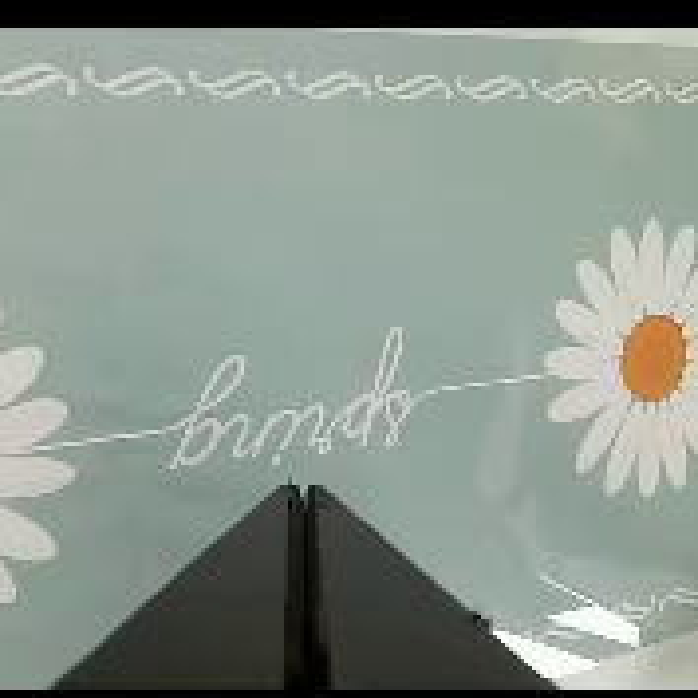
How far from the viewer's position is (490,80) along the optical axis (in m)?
0.372

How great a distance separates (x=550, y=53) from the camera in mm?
383

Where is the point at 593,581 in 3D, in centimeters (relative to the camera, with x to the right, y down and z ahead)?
(11.0, 10.5, 42.7)

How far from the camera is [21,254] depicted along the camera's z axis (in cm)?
29.7

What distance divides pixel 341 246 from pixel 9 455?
0.451 ft

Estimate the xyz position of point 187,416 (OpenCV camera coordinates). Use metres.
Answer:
(-0.056, 0.023, 0.329)

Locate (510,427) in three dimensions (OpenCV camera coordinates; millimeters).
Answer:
(67, 33, 396)

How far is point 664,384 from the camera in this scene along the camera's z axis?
0.435 meters

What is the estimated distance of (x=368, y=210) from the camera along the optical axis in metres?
0.354

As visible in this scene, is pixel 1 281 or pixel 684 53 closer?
pixel 1 281

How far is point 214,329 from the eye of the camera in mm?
331

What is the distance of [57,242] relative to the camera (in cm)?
30.2

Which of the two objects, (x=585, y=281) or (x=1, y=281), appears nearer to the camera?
(x=1, y=281)

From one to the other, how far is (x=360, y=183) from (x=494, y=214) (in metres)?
0.061

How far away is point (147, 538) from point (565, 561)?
191 mm

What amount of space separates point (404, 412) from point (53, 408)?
0.135 m

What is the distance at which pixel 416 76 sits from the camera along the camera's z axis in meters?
0.356

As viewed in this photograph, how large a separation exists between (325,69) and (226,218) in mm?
65

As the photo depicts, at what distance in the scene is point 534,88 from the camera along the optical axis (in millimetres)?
382

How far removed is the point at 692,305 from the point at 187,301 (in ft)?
0.785
